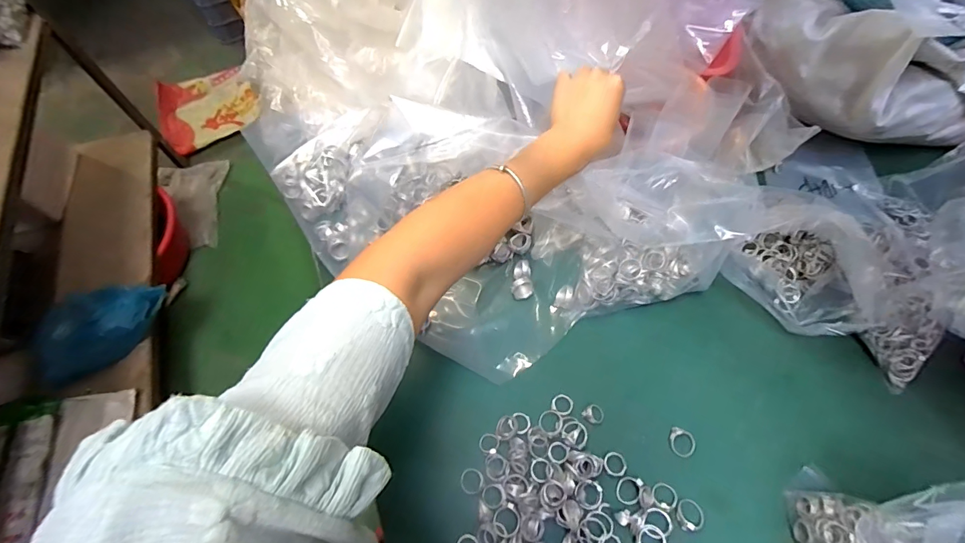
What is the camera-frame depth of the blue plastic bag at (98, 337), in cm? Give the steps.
Opposite edges: (31, 352), (166, 292)
Physical size across the line of sight: about 35.1 cm
Apparent size = sqrt((166 - 31)^2 + (352 - 292)^2) = 148 px
Focal length: about 430 px
Depth = focal length * physical size / apparent size = 430 * 35.1 / 148 = 102.0 cm
